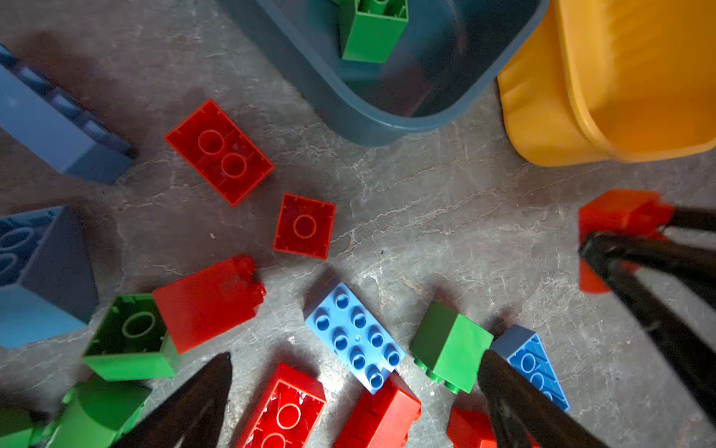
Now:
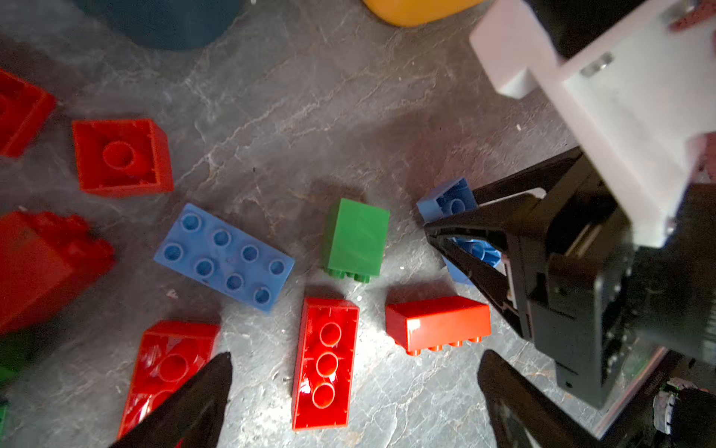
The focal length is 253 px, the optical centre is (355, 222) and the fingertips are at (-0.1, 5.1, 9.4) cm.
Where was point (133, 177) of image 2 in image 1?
[309, 247]
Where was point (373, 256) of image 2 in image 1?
[469, 373]
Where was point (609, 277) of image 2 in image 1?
out of view
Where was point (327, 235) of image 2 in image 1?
[434, 337]
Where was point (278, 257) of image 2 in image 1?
[396, 349]
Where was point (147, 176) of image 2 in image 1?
[319, 248]
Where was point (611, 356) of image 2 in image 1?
out of view
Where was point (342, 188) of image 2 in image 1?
[445, 289]
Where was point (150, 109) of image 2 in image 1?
[322, 181]
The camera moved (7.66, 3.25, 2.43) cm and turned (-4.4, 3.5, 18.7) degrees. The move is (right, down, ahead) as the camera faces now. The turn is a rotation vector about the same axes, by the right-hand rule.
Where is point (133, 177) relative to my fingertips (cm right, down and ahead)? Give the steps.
Match in image 1: (309, 247)
Lens distortion: small
With the camera's turn undone = (309, 247) rotated by (4.4, -3.5, -18.7) degrees = (301, 244)
Disparity in x = 301 − 133 = 168 px
Pixels from centre = 301 − 355 = -54 px
Depth = (focal length × move right − pixels from centre × move ahead) / disparity = (253 × 7.66 − (-54) × 2.43) / 168 = (1937.98 − (-131.22)) / 168 = 2069.2 / 168 = 12.3 cm
Right of the camera ≈ -10.9 cm
Down from the camera ≈ -2.0 cm
Offset = (right, down, depth) − fingertips = (-10.9, -2.0, 12.3) − (-0.1, 5.1, 9.4) = (-10.8, -7.1, 2.9) cm
Would closing now pinch that exact spot? no
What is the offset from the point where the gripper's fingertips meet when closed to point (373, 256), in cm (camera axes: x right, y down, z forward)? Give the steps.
Match in image 1: (469, 373)
Lens distortion: small
With the camera's turn undone = (469, 373) rotated by (4.4, -3.5, -18.7) degrees = (484, 306)
Disparity in x = 484 − 373 = 111 px
Pixels from centre = 484 − 355 = 129 px
Depth = (focal length × move right − pixels from centre × move ahead) / disparity = (253 × 7.66 − 129 × 2.43) / 111 = (1937.98 − 313.47) / 111 = 1624.51 / 111 = 14.6 cm
Right of the camera ≈ 1.1 cm
Down from the camera ≈ 1.8 cm
Offset = (right, down, depth) − fingertips = (1.1, 1.8, 14.6) − (-0.1, 5.1, 9.4) = (1.2, -3.3, 5.2) cm
Would closing now pinch that exact spot? no
